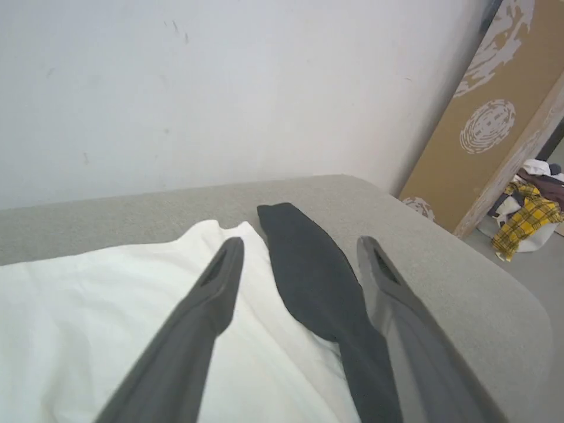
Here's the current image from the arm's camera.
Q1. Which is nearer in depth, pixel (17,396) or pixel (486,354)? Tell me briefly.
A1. In the comparison between pixel (17,396) and pixel (486,354), the closer to the camera is pixel (17,396).

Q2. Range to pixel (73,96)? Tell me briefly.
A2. Pixel (73,96) is at a depth of 17.0 in.

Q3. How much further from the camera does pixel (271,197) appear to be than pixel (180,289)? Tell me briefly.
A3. Measured from the camera, pixel (271,197) sits behind pixel (180,289) by 8.6 in.

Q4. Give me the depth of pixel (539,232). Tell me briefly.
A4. From the lens, pixel (539,232) is about 48.7 in away.

